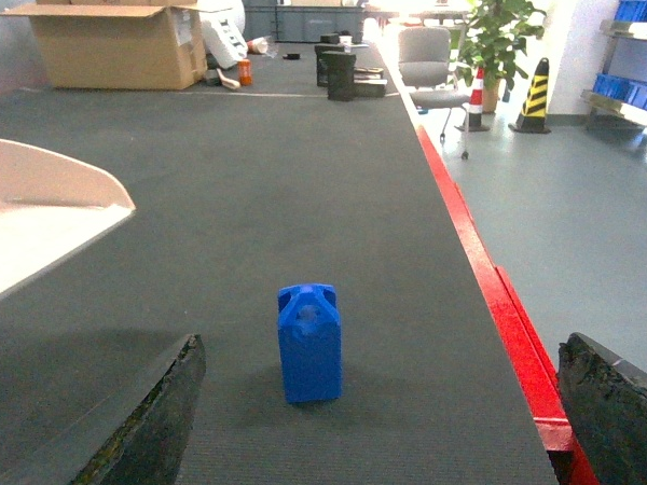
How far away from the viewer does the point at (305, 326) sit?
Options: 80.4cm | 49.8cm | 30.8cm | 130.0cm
30.8cm
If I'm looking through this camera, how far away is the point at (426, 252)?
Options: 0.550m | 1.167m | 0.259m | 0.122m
0.550m
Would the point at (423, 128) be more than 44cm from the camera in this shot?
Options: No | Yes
Yes
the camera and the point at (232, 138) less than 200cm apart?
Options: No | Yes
Yes
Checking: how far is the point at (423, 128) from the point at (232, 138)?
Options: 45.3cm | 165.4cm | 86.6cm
45.3cm
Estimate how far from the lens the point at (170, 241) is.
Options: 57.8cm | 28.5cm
57.8cm
